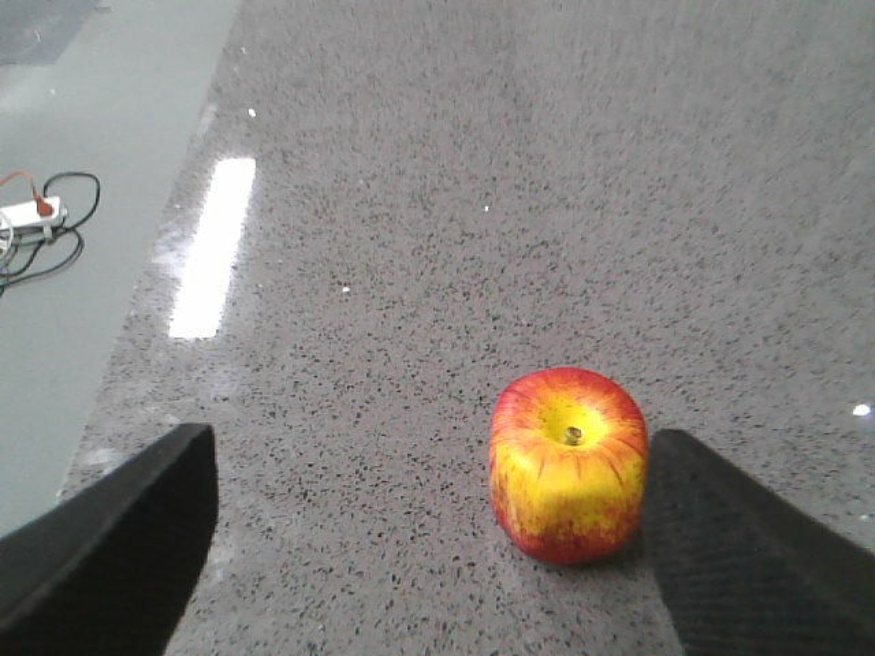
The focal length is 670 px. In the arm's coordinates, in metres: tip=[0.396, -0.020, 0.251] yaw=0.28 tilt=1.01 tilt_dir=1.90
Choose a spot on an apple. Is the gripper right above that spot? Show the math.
Apple: at (569, 431)
Spot straight below the gripper: below the image
Gap right in the image: about 0.047 m
Gap up in the image: about 0.072 m
Image right, in the arm's axes = (cos(yaw), sin(yaw)) = (cos(0.28), sin(0.28)) = (0.961, 0.276)
Image up, in the arm's axes = (-sin(yaw), cos(yaw)) = (-0.276, 0.961)
Move = gap right * image right + gap up * image up = 0.047 * (0.961, 0.276) + 0.072 * (-0.276, 0.961) = (0.025, 0.082) m
New position = tip + move = (0.396, -0.020) + (0.025, 0.082) = (0.421, 0.062) m
Distance to move = sqrt(0.025^2 + 0.082^2) = 0.086 m
Lined up (within 0.02 m)? 0.086 >= 0.02, so no
